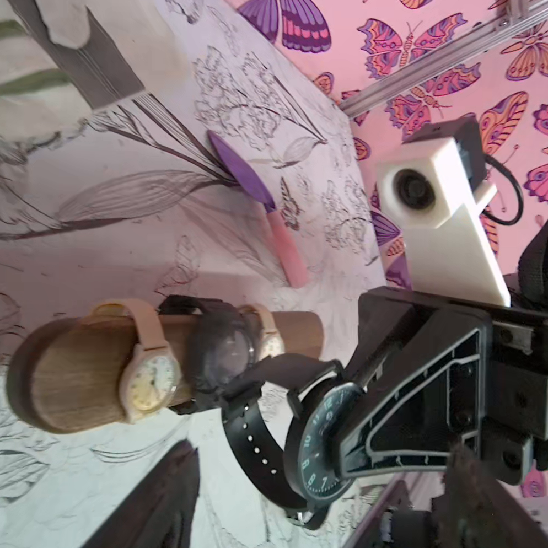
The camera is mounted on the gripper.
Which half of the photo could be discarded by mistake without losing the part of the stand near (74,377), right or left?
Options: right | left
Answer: right
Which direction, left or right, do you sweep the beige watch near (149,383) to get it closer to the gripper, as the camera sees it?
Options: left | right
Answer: right
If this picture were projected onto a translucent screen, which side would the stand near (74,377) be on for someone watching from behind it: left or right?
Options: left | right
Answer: right
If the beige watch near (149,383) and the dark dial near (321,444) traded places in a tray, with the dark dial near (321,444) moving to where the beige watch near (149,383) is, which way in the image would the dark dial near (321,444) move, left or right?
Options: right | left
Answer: left
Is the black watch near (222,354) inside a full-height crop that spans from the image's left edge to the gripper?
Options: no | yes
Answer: yes
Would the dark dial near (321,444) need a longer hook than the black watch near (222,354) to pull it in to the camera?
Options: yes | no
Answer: no
